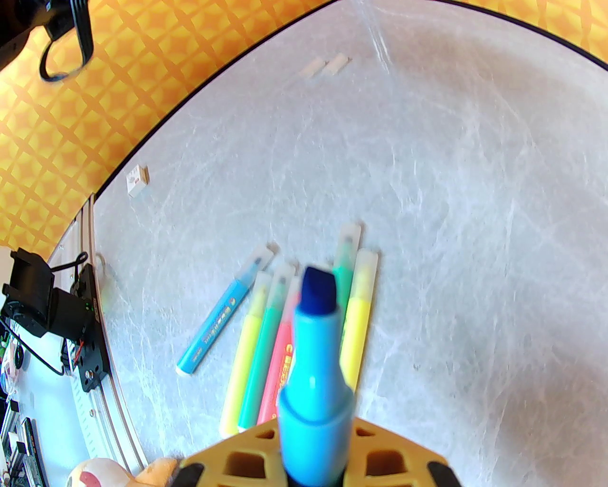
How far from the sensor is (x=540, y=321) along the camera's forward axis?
0.527 ft

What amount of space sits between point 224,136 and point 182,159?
73 millimetres

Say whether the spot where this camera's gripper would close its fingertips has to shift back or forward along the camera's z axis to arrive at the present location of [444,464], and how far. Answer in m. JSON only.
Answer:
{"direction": "back", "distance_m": 0.033}

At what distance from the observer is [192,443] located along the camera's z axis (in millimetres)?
223

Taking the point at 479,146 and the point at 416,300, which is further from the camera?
the point at 479,146

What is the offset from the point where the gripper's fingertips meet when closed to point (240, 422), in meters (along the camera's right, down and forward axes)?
(-0.049, 0.064, 0.110)

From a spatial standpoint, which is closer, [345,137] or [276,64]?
[345,137]

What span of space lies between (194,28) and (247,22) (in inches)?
4.27

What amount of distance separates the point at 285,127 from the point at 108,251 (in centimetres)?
30.2

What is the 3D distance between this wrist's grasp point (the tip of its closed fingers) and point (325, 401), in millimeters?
47

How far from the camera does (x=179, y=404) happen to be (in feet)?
0.799

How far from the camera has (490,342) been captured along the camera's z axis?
0.171m

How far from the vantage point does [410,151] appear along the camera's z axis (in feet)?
0.839

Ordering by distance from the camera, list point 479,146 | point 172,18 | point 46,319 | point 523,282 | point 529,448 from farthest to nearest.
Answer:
point 172,18
point 46,319
point 479,146
point 523,282
point 529,448

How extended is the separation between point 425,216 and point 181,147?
360mm

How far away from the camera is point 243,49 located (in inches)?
20.56

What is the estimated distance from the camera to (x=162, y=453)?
9.00 inches

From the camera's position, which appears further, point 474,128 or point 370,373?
point 474,128

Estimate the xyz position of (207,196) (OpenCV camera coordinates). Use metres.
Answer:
(-0.110, -0.072, 0.339)

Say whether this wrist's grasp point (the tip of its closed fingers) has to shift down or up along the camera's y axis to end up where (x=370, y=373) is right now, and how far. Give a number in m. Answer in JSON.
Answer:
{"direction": "down", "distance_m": 0.024}

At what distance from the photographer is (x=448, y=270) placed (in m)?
0.203

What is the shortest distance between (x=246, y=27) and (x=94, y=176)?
1.387 ft

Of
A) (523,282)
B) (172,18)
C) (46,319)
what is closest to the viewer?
(523,282)

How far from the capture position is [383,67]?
32.3cm

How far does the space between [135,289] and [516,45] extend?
0.567 metres

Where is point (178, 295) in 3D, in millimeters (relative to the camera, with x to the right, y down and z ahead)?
(-126, 33, 295)

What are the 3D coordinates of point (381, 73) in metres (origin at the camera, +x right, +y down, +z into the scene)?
(0.088, -0.221, 0.318)
